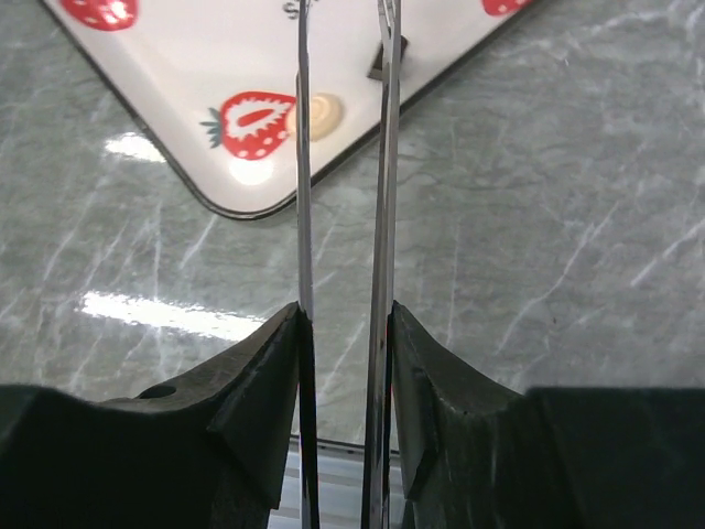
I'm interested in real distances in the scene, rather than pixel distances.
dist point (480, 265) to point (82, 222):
27.9 cm.
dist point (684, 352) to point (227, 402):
33.5 cm.
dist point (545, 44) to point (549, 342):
20.3 cm.
